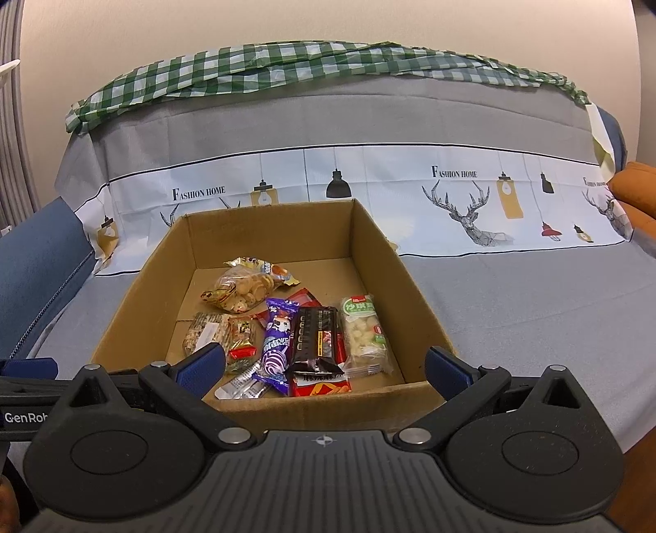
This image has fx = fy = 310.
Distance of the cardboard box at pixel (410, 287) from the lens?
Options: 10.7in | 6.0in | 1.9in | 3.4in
10.7in
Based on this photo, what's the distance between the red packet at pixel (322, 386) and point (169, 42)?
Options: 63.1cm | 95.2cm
95.2cm
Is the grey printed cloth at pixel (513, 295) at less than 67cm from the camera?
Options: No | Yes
Yes
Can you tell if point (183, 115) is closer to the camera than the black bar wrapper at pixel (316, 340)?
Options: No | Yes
No
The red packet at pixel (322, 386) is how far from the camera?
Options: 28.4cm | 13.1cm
28.4cm
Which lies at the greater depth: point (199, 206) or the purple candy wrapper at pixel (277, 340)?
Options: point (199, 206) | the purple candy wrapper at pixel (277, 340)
point (199, 206)
